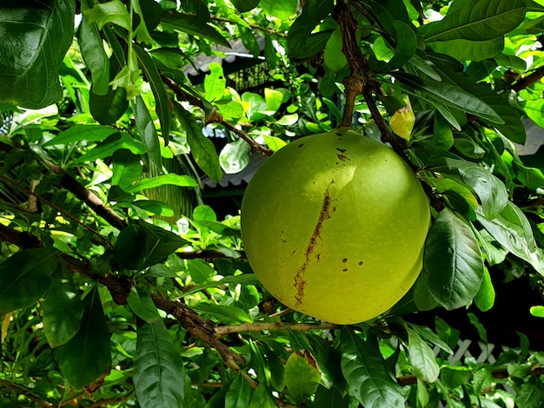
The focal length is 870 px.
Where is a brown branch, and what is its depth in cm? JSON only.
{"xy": [272, 326], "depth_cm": 98.6}
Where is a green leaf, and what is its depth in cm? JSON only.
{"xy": [86, 345], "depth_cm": 87.7}
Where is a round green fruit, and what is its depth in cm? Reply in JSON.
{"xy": [336, 226], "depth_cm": 72.7}
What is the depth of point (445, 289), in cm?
71.0
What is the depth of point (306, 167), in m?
0.750
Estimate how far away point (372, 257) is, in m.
0.737
